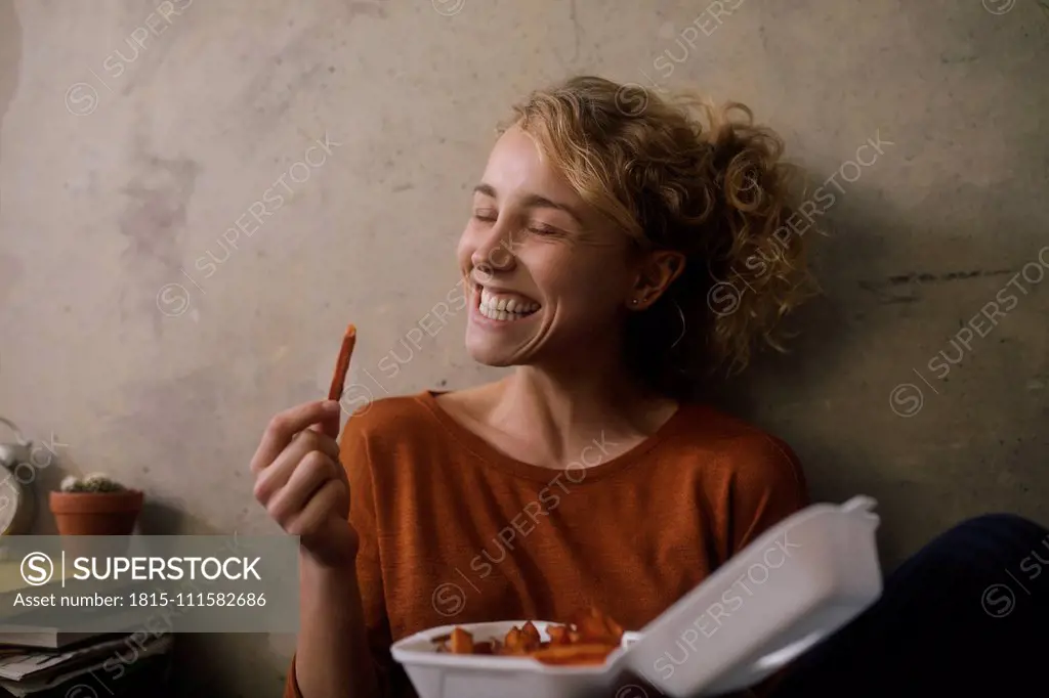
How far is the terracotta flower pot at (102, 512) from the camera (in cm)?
114.5
